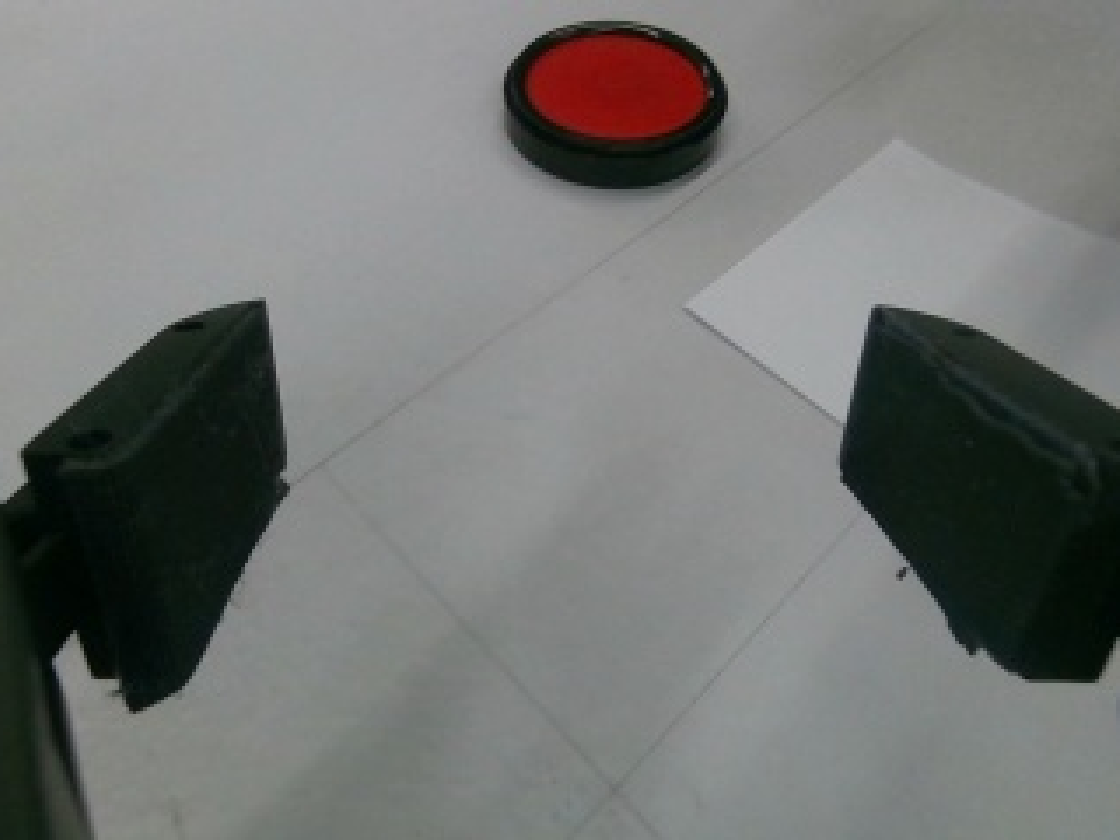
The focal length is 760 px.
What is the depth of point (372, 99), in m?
0.247
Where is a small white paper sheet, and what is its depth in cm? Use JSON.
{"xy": [915, 239], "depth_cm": 21.2}
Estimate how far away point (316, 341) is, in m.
0.191
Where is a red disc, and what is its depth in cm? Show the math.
Position in the image: (614, 85)
Opposite edges: (526, 85), (705, 85)
Size in the image = 705 − 526 = 179 px
Actual size ≈ 5.5 cm
Distance from the camera = focal length × actual size / size in the image = 760 × 5.5 / 179 = 23.4 cm
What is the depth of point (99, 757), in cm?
13.6
